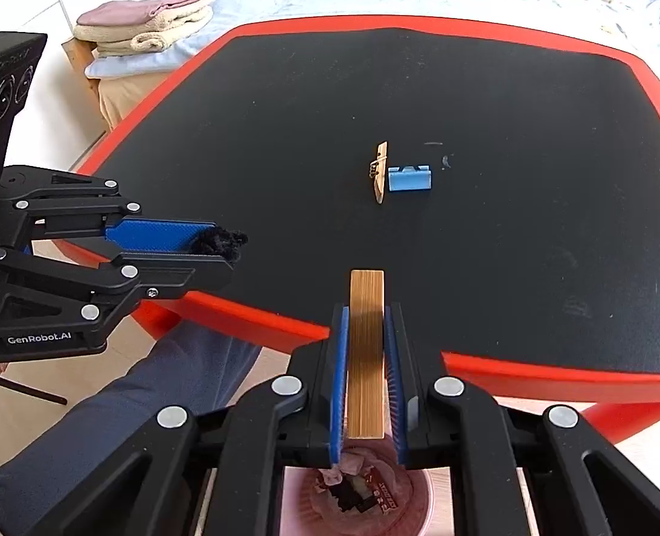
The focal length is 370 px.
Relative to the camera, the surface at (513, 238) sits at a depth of 23cm.
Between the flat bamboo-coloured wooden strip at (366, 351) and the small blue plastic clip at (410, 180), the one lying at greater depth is the small blue plastic clip.
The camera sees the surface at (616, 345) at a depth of 17cm.
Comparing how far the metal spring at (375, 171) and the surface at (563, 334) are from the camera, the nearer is the surface at (563, 334).
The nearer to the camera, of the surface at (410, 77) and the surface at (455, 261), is the surface at (455, 261).
